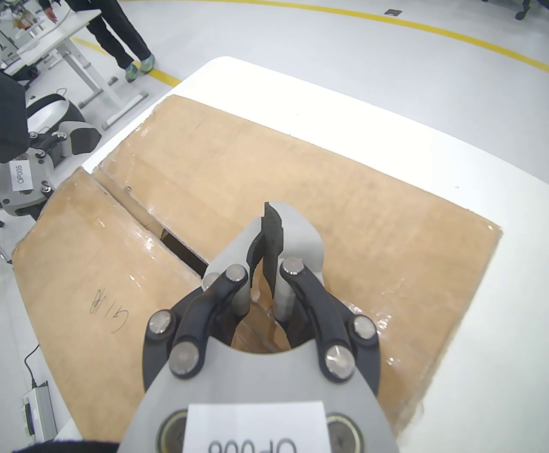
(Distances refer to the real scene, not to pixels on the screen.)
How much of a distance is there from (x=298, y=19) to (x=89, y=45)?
3.068 meters

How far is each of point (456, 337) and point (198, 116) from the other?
0.360 m

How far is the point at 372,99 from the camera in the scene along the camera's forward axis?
46.33 inches

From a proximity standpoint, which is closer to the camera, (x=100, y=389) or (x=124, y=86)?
(x=100, y=389)

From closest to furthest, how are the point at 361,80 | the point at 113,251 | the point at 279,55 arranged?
the point at 113,251 → the point at 361,80 → the point at 279,55

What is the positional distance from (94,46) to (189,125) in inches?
160.42

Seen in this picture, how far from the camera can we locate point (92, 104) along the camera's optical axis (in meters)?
1.880

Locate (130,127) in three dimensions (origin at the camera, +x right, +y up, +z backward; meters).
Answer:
(-0.344, 0.236, -0.511)

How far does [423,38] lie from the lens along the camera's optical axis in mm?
1324

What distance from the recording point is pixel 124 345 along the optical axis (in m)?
0.121

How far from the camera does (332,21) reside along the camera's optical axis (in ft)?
5.350

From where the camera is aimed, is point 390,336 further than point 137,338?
No

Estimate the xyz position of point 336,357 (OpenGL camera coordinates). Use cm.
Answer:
(2.0, -3.9, -5.7)

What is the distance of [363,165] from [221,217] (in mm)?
102

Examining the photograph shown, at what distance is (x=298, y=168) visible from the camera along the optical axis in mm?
146

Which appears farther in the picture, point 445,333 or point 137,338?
point 137,338

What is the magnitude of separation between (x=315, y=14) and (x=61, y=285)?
2.571 metres

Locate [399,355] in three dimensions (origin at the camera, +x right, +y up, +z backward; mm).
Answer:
(62, -62, -89)

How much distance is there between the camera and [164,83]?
1.754 metres

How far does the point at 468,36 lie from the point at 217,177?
2.256 m

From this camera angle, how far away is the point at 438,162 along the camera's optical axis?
291mm

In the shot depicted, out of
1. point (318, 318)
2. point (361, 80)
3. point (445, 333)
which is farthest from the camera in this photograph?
point (361, 80)

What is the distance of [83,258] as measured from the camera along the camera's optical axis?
0.511 feet
